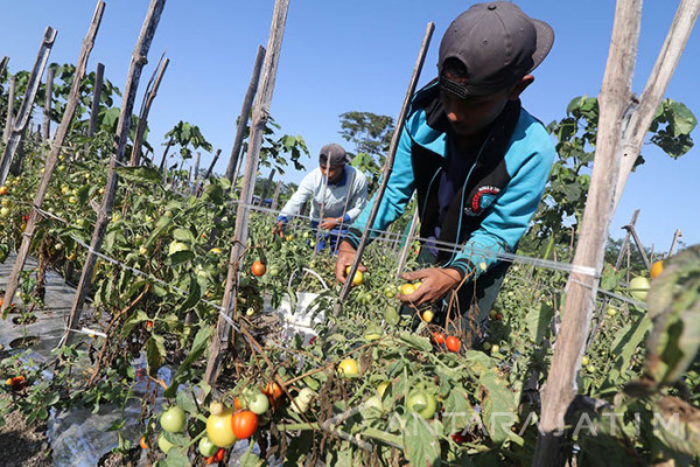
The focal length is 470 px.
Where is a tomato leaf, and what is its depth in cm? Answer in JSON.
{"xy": [496, 407], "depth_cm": 70.1}
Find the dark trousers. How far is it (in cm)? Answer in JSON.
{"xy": [464, 302], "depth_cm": 136.1}
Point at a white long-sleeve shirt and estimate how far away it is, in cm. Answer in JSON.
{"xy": [332, 196], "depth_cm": 298.1}
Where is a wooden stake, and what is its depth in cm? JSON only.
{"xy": [388, 162], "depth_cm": 118.9}
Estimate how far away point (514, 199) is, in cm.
126.9
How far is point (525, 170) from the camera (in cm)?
122.5
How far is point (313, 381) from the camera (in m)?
0.798
